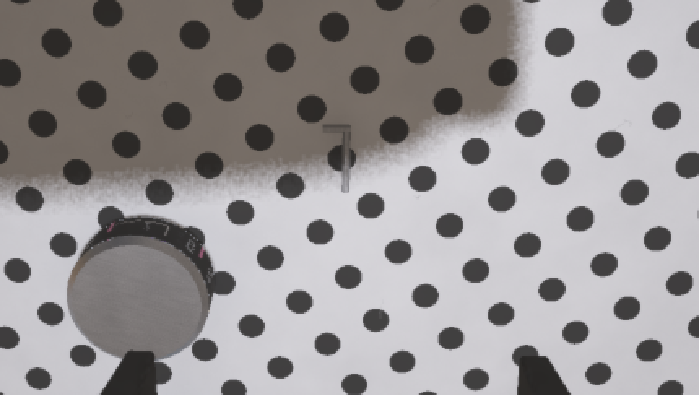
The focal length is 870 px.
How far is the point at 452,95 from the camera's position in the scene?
50.6 cm

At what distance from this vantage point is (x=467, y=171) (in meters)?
0.526

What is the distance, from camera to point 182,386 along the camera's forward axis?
0.582m

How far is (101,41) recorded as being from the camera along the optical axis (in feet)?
1.606

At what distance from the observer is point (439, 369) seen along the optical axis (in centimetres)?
58.0

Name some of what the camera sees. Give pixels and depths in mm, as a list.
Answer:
- can (142,288): 513 mm
- hex key (345,153): 515 mm

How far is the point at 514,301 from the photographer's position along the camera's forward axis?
1.841 ft

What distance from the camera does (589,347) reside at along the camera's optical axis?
57.5cm

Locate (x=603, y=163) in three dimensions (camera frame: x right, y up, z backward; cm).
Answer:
(15.2, 2.1, -52.5)

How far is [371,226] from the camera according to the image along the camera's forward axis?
21.21 inches
